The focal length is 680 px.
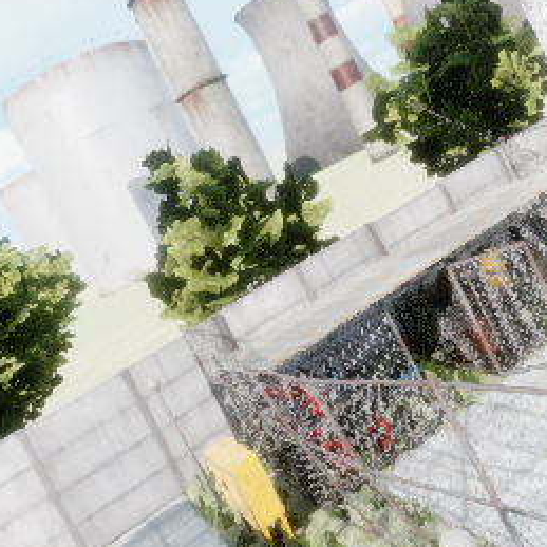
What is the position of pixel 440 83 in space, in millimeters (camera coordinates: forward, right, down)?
(26303, 6593, -7642)

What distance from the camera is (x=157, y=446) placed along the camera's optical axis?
18594mm

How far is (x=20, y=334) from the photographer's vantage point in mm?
20909

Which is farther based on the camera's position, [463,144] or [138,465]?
[463,144]

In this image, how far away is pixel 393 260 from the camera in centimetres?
1810

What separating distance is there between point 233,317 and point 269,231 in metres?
3.19

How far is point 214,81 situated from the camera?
66502 mm

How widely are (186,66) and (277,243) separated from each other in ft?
162

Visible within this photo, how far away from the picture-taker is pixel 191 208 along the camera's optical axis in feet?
70.4

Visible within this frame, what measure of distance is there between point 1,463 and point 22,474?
1.92ft

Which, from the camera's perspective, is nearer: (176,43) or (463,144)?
(463,144)

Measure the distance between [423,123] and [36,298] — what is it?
16.1m

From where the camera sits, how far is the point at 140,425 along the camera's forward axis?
1840cm

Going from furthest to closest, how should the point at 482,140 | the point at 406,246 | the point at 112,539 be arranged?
the point at 482,140
the point at 406,246
the point at 112,539

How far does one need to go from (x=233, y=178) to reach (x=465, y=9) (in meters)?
12.1

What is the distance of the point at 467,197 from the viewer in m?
22.8

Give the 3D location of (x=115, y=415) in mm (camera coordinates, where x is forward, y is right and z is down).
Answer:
(18138, -4185, 3613)

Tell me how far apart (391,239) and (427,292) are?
9.18ft

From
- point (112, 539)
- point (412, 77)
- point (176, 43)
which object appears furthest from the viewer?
point (176, 43)

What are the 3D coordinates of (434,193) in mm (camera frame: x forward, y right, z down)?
(22014, 5216, -2718)

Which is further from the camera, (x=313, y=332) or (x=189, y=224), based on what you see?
(x=189, y=224)

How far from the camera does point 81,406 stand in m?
17.8

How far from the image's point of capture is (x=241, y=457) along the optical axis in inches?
528
